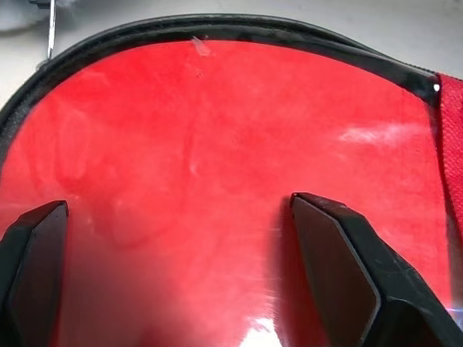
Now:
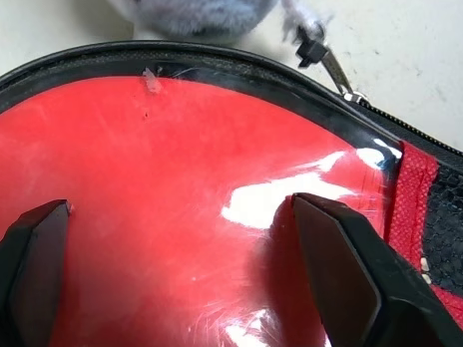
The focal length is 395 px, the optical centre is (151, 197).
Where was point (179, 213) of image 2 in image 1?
[388, 238]
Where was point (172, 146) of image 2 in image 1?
[392, 175]
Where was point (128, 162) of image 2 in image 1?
[348, 177]
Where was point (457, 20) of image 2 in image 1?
out of view
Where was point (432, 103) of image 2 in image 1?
out of view
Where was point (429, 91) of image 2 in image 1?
out of view
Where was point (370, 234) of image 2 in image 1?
on the gripper
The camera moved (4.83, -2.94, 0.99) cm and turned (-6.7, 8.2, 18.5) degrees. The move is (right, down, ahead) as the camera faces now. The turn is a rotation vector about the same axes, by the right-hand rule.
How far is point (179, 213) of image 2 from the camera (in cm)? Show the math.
In image 1: (388, 238)
Lens distortion: small
With the camera's turn undone = (388, 238) rotated by (6.7, -8.2, -18.5) degrees = (312, 128)
Parallax in x = 312 - 179 = 133 px
Pixels from centre = 312 - 151 = 161 px
Depth = (focal length * move right - pixels from centre * move ahead) / parallax = (395 * 4.83 - 161 * 0.99) / 133 = (1907.85 - 159.39) / 133 = 1748.46 / 133 = 13.1 cm
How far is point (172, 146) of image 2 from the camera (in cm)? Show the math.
In image 1: (392, 175)
Lens distortion: small
With the camera's turn undone = (392, 175) rotated by (6.7, -8.2, -18.5) degrees = (300, 68)
Parallax in x = 300 - 172 = 128 px
Pixels from centre = 300 - 151 = 149 px
Depth = (focal length * move right - pixels from centre * move ahead) / parallax = (395 * 4.83 - 149 * 0.99) / 128 = (1907.85 - 147.51) / 128 = 1760.34 / 128 = 13.8 cm
